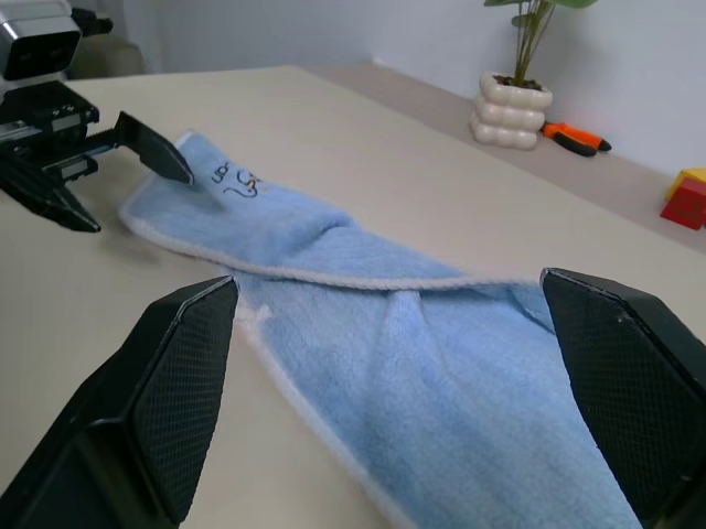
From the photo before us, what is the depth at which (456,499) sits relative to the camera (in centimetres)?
18.8

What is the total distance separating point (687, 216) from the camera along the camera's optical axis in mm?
458

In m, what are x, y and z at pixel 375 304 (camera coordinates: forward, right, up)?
(0.288, 0.018, -0.027)

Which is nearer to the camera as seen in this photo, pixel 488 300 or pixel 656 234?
pixel 488 300

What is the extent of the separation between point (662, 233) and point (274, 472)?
431 mm

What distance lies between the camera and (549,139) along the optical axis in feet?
2.14

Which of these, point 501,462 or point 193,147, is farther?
point 193,147

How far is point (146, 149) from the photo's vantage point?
0.32 meters

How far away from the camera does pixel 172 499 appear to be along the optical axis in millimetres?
66

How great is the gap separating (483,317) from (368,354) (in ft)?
0.29

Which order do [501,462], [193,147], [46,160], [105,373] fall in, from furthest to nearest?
[193,147], [46,160], [501,462], [105,373]

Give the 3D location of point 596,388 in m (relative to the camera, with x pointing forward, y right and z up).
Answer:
(0.079, 0.045, -0.023)

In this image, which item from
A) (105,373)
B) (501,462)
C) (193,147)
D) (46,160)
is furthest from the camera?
(193,147)

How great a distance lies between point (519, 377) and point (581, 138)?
0.53 meters

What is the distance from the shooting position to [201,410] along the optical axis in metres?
0.08

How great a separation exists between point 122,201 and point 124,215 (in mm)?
29

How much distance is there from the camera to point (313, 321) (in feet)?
0.88

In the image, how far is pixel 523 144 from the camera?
1.994 feet

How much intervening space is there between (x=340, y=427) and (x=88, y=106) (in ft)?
0.87

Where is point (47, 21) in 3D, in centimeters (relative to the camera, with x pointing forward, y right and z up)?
(24.7, -17.0, 13.7)

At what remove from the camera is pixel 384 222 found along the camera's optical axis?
1.249ft

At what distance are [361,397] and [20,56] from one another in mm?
269

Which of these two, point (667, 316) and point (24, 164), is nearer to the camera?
point (667, 316)
